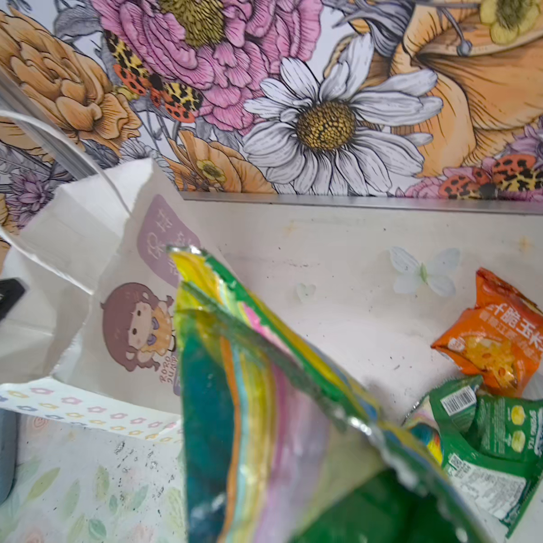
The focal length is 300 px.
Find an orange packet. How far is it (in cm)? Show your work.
Pixel: (497, 342)
Endpoints: (472, 374), (531, 302)
Size in the image = sqrt((531 - 472)^2 + (374 - 302)^2) = 93 px
Actual size ≈ 10.2 cm
Distance from the camera = focal length * actual size / size in the image = 300 * 10.2 / 93 = 32.9 cm
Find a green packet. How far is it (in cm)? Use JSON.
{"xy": [485, 434], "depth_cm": 30.1}
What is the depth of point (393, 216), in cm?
52.5
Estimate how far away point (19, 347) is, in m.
0.286
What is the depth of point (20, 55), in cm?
53.4
